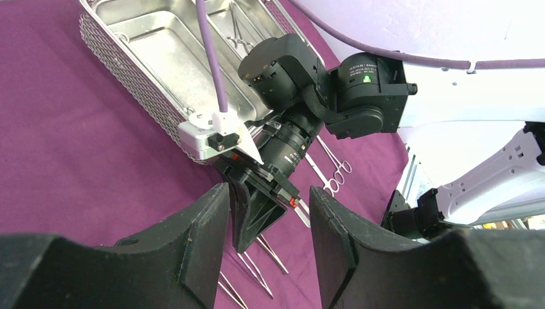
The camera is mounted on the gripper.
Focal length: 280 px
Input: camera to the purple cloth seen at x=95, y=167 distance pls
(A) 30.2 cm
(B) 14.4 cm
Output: (A) 30.2 cm
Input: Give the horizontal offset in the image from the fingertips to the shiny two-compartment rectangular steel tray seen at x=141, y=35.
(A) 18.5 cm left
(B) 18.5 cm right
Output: (A) 18.5 cm left
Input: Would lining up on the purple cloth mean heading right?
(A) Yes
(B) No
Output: (B) No
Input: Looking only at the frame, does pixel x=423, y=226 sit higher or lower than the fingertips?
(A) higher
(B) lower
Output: (B) lower
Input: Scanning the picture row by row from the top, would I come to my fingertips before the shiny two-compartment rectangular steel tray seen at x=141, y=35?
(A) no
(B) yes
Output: (A) no
